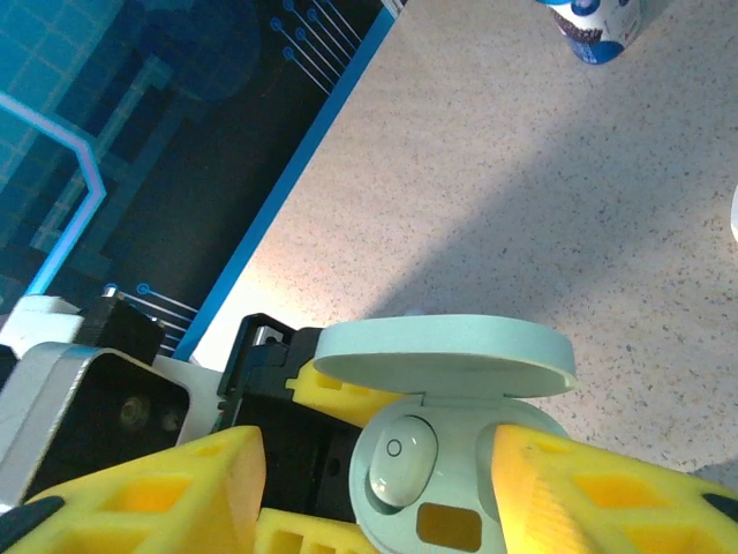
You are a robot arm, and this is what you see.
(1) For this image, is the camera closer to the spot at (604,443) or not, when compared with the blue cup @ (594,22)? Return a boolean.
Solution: True
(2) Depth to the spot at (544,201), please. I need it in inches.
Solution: 16.1 in
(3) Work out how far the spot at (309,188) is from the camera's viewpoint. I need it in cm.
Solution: 67.0 cm
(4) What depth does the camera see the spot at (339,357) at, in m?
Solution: 0.100 m
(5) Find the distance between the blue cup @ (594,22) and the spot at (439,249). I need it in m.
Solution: 0.241 m
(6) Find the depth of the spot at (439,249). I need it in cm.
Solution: 46.2 cm
